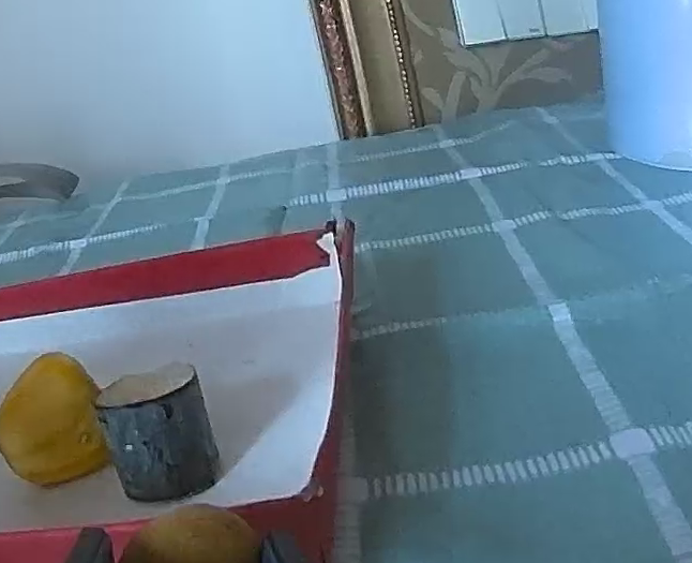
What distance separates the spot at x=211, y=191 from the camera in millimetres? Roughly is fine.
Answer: 608 millimeters
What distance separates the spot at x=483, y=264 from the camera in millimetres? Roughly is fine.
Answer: 391 millimeters
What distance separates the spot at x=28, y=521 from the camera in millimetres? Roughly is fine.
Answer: 241 millimeters
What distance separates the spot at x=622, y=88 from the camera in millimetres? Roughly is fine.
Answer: 508 millimeters
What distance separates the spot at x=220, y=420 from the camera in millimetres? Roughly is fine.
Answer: 282 millimeters
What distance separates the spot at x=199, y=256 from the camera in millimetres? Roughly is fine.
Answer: 360 millimeters
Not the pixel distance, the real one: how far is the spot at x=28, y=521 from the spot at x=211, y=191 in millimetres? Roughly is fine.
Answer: 396 millimeters
